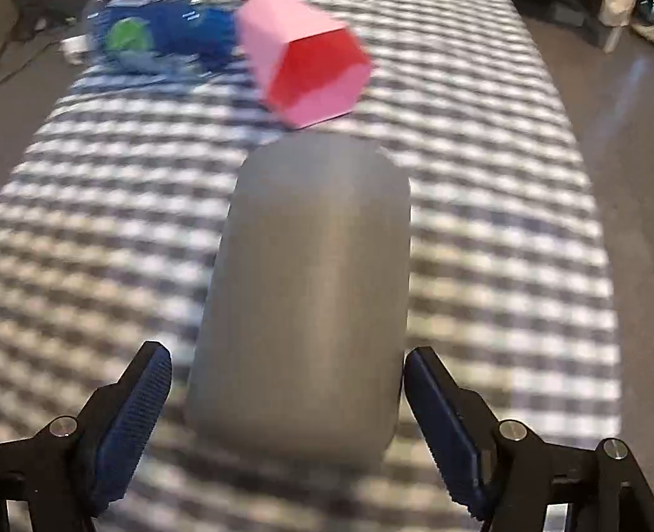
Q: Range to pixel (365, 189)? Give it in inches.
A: Pixel (365, 189) sits about 4.7 inches away.
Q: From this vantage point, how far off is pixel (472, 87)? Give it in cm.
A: Around 24.8 centimetres.
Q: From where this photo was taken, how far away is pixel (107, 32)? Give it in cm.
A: The depth is 21.0 centimetres.
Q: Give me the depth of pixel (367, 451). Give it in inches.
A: It's about 3.9 inches away.
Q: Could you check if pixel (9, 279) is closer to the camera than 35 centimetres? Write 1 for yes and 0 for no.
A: 1
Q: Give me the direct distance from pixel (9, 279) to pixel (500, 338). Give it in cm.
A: That's roughly 26.7 centimetres.
